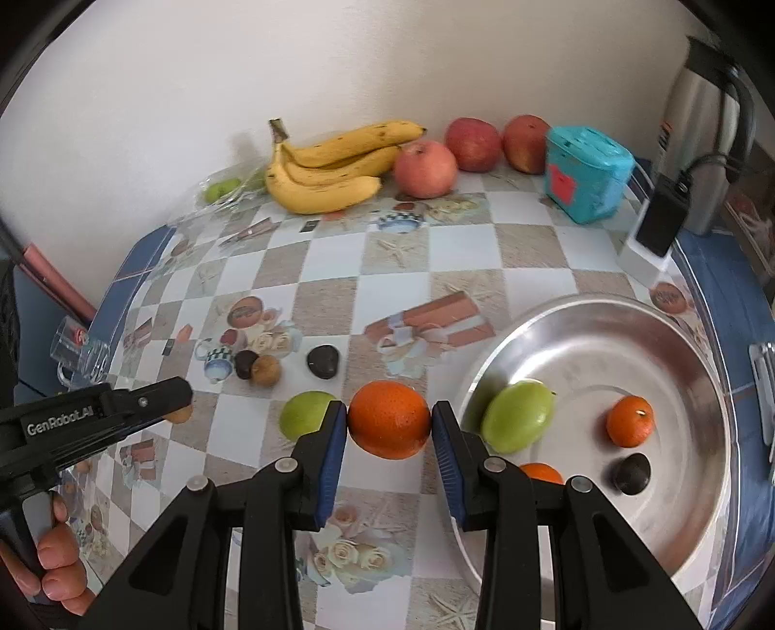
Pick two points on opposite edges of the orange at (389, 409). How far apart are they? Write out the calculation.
Actual size ~ 3.4 cm
Edge pixels: (389, 380), (389, 459)
Apparent size = 459 - 380 = 79 px
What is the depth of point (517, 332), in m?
0.183
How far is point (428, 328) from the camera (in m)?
0.236
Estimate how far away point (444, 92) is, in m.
0.306
